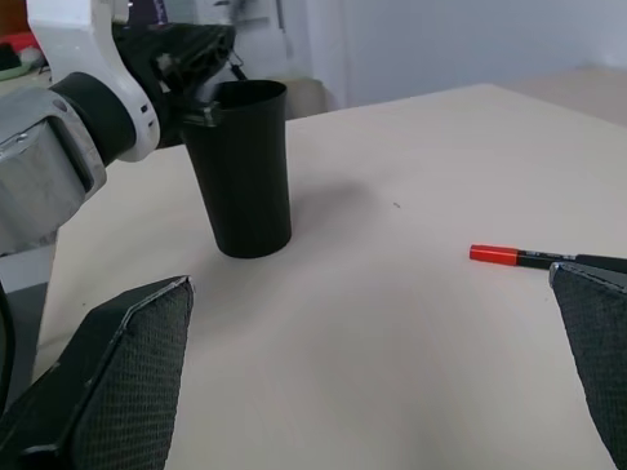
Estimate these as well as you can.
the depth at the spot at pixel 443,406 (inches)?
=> 9.2 inches
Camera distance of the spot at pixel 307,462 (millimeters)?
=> 217 millimeters
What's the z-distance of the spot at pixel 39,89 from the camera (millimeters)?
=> 241 millimeters
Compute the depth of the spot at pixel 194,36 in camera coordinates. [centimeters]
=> 30.4 centimeters
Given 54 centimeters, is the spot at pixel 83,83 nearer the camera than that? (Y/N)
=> Y
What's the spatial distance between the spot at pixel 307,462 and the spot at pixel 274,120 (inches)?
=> 8.2 inches
